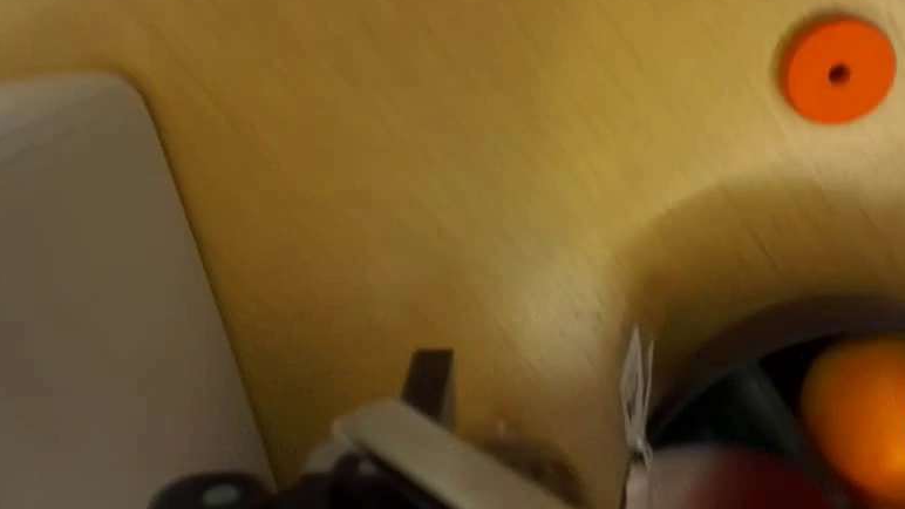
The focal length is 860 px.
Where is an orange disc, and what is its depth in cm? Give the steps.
Pixel: (842, 58)
Opposite edges: (782, 70), (895, 70)
Span in pixels = 895 − 782 = 113 px
True span ≈ 3.7 cm
Distance from the camera = focal length × true span / span in pixels = 860 × 3.7 / 113 = 28.2 cm
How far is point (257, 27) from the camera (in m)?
0.299
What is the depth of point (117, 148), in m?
0.284
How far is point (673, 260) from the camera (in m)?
0.324
